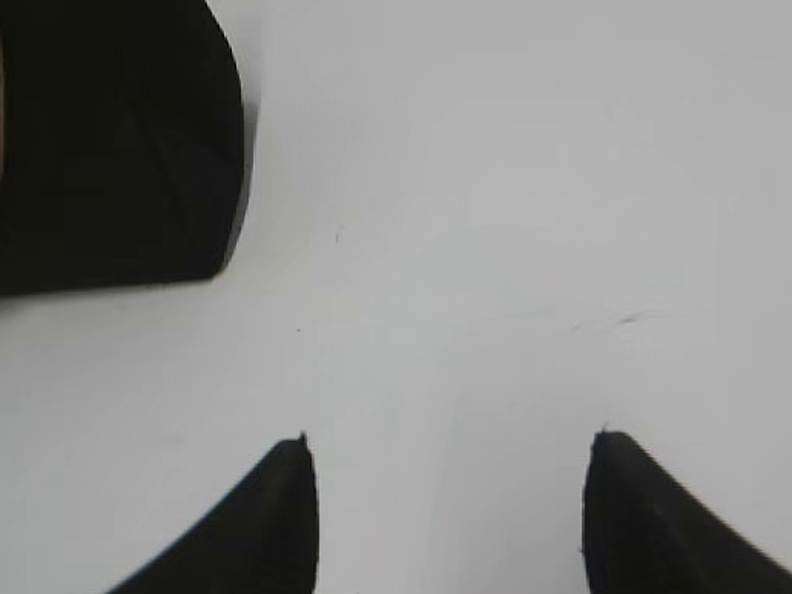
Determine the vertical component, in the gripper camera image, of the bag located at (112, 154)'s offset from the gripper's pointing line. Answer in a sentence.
The gripper's vertical error to the bag located at (112, 154), expressed in its own frame, is 7 mm up.
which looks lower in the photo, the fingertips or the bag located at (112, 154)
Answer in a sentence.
The fingertips are lower in the photo.
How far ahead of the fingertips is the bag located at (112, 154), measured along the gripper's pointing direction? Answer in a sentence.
The bag located at (112, 154) lies ahead of the gripper tips, along the gripper axis, by 255 mm.
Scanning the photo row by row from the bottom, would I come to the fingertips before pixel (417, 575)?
No.
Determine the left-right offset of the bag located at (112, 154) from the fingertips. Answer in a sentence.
With respect to the gripper tips, the lateral displacement of the bag located at (112, 154) is 151 mm to the left.
